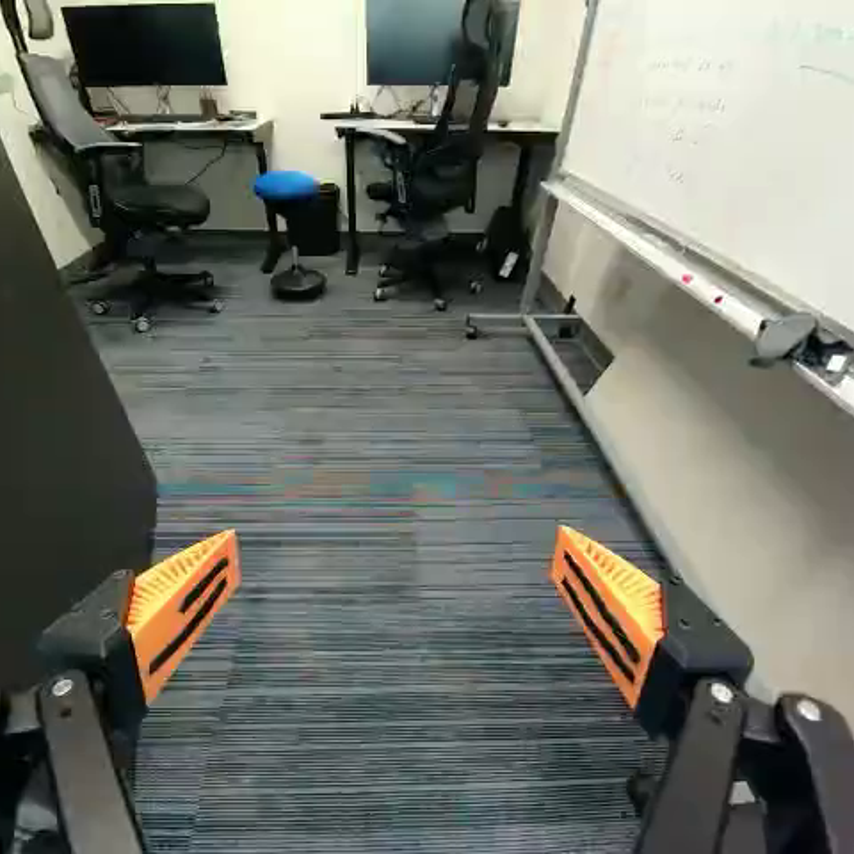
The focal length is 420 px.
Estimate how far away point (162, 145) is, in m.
2.748
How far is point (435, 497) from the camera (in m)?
1.316
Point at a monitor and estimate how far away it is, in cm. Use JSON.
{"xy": [139, 43], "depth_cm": 221.7}
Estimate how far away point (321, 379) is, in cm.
179.6
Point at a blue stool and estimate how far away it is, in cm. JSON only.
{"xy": [289, 191], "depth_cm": 201.9}
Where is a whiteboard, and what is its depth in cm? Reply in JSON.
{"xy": [767, 128], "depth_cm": 74.0}
